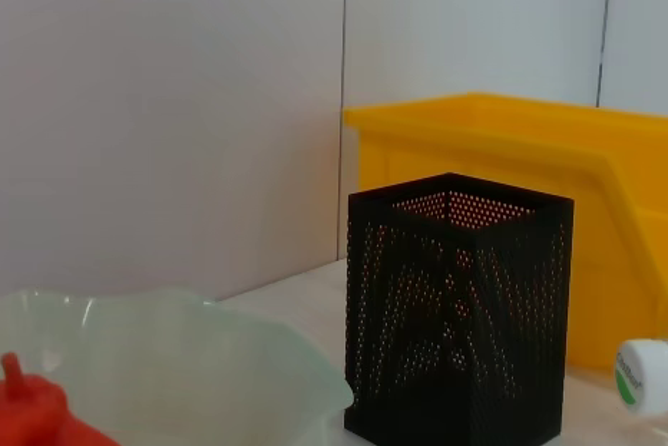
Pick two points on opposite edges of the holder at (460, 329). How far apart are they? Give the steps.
True size ≈ 9.6 cm
Edge pixels: (345, 323), (567, 329)
Size in pixels = √((567 − 345)² + (329 − 323)²) = 222 px
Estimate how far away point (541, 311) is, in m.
0.367
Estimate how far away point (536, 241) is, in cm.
35.6
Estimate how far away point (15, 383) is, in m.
0.276
